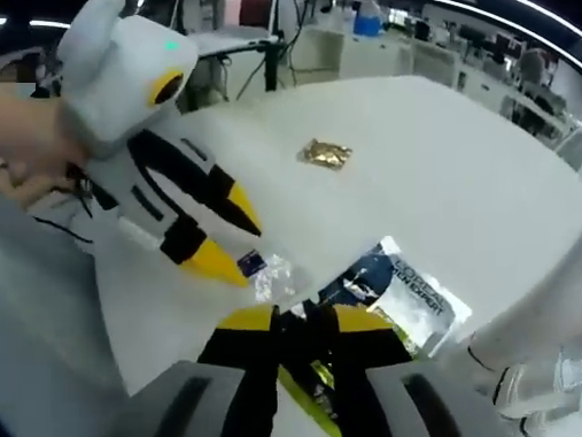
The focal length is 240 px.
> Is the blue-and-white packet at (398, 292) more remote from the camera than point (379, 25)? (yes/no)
No.
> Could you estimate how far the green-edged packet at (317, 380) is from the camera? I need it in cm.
14.5cm or so.
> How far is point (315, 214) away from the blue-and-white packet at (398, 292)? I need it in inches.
The distance is about 4.7in.
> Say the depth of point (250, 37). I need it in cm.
I'd say 42.8cm.
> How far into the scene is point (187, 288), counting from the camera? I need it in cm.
19.6cm.
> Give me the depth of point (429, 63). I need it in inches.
Its depth is about 53.7in.
